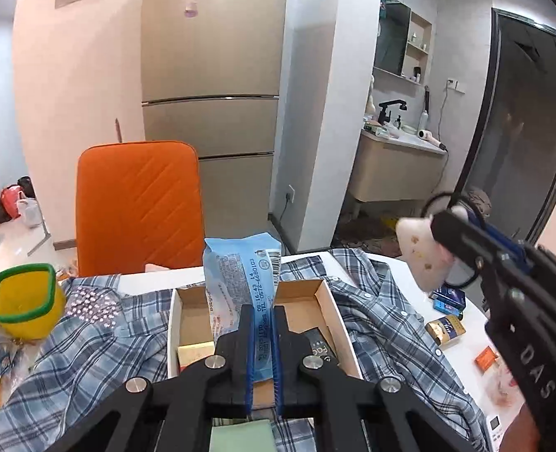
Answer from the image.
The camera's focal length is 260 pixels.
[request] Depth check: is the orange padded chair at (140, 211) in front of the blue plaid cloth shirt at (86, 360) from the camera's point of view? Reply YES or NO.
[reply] NO
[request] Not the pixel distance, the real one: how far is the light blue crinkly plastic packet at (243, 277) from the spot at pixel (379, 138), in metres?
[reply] approximately 1.323 m
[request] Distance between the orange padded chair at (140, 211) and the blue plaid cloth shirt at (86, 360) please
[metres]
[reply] approximately 0.401 m
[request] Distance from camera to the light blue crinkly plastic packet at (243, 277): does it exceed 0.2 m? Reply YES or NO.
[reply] NO
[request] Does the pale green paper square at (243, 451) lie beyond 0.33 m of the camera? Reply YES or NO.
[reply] NO
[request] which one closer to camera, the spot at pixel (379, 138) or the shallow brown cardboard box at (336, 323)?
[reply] the shallow brown cardboard box at (336, 323)
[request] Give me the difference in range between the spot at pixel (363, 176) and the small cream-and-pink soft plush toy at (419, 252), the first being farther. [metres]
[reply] approximately 1.269 m
